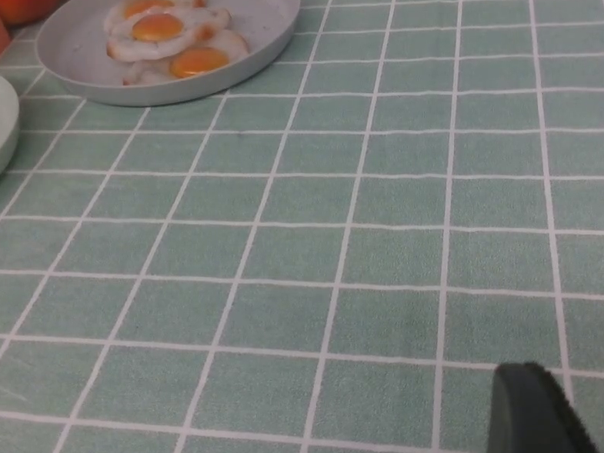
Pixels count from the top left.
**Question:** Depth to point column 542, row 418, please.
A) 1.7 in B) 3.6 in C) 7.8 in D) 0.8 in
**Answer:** B

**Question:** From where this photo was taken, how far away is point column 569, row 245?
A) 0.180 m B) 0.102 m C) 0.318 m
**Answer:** C

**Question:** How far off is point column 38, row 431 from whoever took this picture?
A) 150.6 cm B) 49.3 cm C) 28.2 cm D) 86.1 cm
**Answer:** C

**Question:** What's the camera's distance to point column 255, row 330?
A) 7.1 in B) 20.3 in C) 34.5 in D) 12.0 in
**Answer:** D

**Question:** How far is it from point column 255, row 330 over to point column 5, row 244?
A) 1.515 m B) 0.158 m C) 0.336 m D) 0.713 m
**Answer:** B

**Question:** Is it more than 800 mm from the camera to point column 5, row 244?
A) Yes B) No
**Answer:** B

